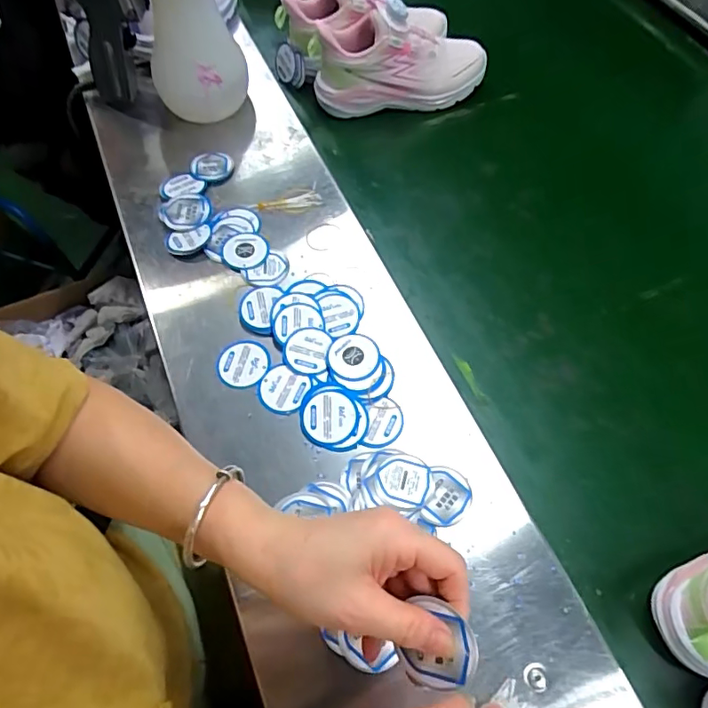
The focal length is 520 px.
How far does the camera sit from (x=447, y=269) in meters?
0.560

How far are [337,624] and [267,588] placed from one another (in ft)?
0.130

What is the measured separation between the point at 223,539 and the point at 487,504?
22.7 cm

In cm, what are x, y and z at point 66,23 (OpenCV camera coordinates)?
(-38.6, -44.3, 70.8)

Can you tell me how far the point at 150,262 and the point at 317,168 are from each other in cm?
21.4

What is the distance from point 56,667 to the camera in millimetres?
265

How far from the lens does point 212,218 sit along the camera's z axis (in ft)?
1.839

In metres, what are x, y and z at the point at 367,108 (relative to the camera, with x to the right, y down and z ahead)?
(0.017, -0.312, 0.670)

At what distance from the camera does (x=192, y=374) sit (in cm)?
48.3

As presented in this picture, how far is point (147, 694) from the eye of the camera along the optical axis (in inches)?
12.19

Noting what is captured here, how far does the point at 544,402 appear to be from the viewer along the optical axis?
49.1 cm

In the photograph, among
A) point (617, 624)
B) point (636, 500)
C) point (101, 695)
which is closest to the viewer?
point (101, 695)

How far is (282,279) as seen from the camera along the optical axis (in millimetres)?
534

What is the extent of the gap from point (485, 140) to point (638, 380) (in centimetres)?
35.0

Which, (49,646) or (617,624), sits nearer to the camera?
(49,646)

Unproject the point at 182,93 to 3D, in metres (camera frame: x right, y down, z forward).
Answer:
(-0.202, -0.307, 0.622)

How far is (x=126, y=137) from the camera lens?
2.125 feet

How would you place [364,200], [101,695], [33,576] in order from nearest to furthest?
[33,576]
[101,695]
[364,200]

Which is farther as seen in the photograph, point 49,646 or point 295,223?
point 295,223

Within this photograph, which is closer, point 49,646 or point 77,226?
point 49,646

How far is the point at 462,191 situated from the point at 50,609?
55.4 centimetres

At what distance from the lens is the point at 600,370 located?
1.658ft

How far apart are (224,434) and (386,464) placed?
143 millimetres
